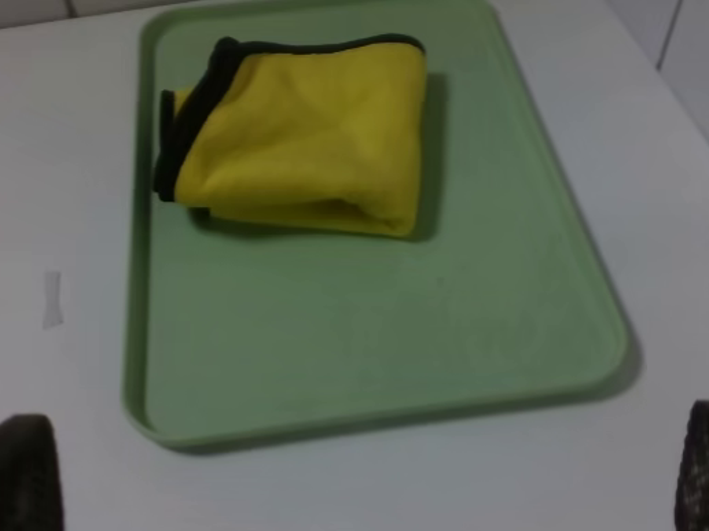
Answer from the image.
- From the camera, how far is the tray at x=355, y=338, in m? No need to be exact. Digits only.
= 0.45
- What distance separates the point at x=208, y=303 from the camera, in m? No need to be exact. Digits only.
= 0.47
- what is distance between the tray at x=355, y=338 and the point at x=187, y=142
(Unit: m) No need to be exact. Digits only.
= 0.15
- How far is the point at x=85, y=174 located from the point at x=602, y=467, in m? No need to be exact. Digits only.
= 0.36
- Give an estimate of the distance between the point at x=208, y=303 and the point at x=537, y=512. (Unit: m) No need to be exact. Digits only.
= 0.21
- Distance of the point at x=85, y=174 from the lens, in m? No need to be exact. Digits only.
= 0.54
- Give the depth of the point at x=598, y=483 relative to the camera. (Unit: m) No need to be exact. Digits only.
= 0.39
